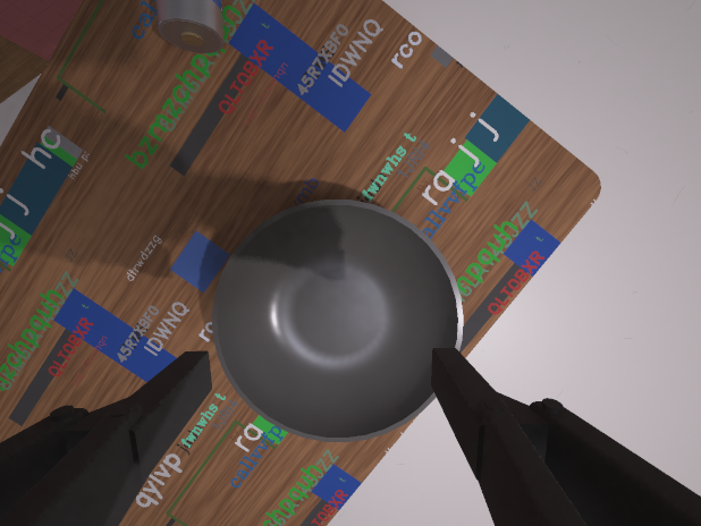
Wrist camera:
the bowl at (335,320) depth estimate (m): 0.205
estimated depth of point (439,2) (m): 0.185
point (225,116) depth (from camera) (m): 0.193
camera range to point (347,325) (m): 0.205
